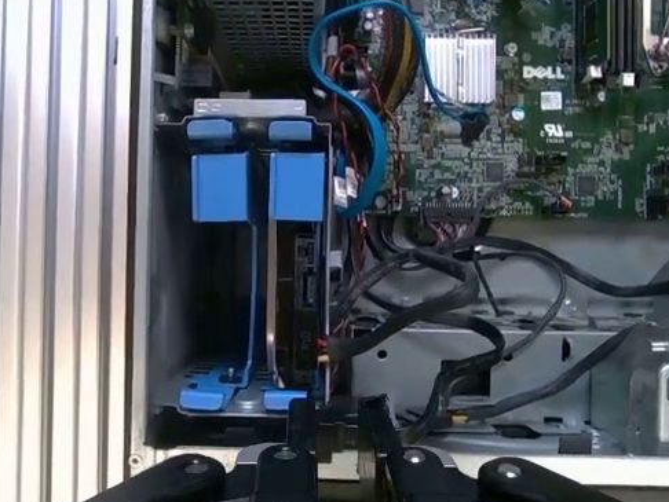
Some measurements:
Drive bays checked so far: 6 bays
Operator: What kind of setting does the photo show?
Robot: It shows the inside of an open computer case with a circuit board and cables.
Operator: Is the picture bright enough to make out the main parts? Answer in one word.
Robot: Yes
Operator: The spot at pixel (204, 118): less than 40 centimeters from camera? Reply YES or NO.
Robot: YES.
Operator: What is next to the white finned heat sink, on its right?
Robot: The DELL logo on the green circuit board is just to the right of the heat sink.
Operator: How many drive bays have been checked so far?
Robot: So far, 6 bays have been checked.
